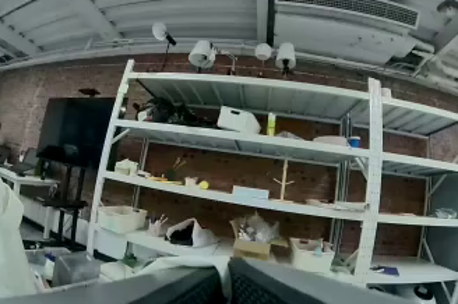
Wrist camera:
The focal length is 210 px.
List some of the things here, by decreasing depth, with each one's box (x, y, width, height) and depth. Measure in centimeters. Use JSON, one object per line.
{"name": "black television", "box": [38, 98, 76, 71], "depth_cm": 179.9}
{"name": "white metal shelf", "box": [128, 73, 242, 50], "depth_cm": 168.0}
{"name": "white metal shelf", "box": [116, 120, 254, 45], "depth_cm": 163.8}
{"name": "white storage box", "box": [218, 106, 43, 28], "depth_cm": 143.3}
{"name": "white storage box", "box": [98, 206, 49, 28], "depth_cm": 132.5}
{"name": "white metal shelf", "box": [103, 172, 264, 50], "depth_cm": 127.5}
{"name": "white storage box", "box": [290, 237, 45, 35], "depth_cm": 119.4}

